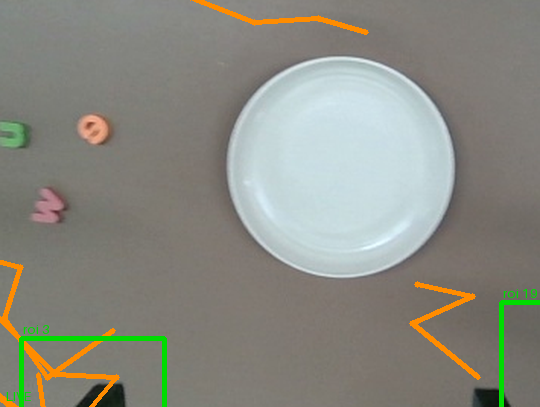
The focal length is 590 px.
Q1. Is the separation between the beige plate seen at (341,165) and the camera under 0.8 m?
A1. yes

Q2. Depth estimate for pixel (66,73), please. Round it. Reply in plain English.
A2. Roughly 0.56 m.

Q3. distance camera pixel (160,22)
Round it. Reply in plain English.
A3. Approximately 0.53 m.

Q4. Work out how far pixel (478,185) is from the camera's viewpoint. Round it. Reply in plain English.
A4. It's 0.52 m away.

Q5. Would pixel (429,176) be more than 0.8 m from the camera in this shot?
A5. no

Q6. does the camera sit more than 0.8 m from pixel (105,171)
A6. no

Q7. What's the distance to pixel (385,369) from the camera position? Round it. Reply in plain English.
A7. The depth is 0.58 m.

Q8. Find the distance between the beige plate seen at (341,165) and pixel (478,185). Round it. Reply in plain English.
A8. roughly 0.13 m

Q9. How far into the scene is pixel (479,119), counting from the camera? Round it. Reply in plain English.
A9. It's 0.51 m away.

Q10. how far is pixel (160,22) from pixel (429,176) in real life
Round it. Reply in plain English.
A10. About 0.28 m.

